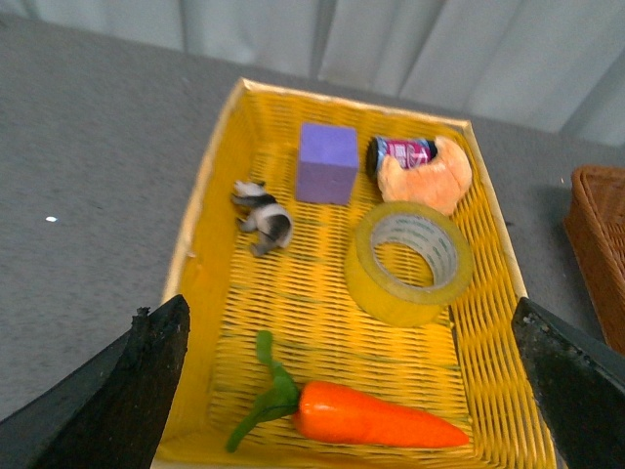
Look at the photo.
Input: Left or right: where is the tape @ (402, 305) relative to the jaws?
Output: I'd say right.
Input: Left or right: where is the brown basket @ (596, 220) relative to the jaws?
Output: I'd say right.
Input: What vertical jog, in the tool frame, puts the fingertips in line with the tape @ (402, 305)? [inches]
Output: For the arm to point straight at the tape @ (402, 305), its up/down shift in the gripper's own frame is 5.6 inches down.
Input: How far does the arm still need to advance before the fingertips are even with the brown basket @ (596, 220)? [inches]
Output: 11.0 inches along the approach axis.
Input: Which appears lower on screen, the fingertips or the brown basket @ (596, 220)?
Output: In the image, the fingertips appear lower than the brown basket @ (596, 220).
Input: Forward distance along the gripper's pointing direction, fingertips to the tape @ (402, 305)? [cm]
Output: I'd say 17.5 centimetres.
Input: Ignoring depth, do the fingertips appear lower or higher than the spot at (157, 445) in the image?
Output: In the image, the fingertips appear higher than the spot at (157, 445).
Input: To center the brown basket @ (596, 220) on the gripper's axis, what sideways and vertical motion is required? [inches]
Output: The gripper should go 11.3 inches right and 4.6 inches down.
